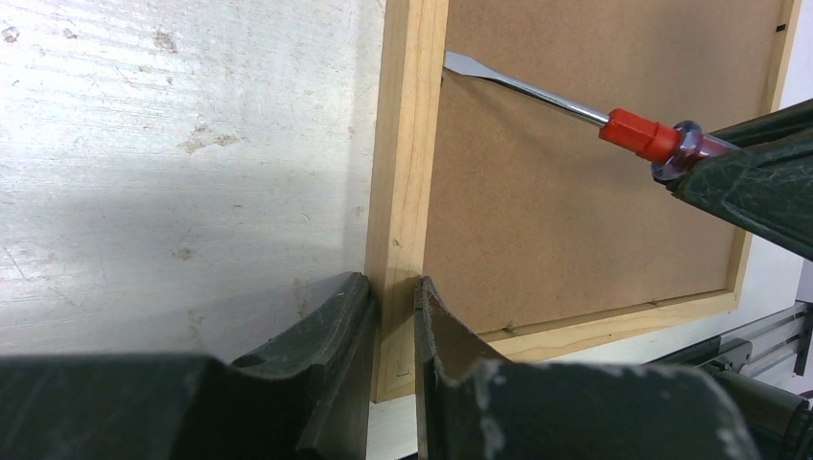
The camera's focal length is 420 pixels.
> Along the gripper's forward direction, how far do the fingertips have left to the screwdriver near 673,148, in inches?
About 1.0 in
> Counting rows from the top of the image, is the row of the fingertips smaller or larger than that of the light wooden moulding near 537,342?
Smaller
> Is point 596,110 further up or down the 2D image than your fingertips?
Up
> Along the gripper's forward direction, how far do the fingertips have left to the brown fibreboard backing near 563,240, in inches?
About 1.6 in
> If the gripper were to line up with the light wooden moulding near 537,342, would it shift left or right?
Right
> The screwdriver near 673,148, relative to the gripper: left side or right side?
Right
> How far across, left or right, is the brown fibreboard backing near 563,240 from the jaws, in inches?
Right 3.1 in
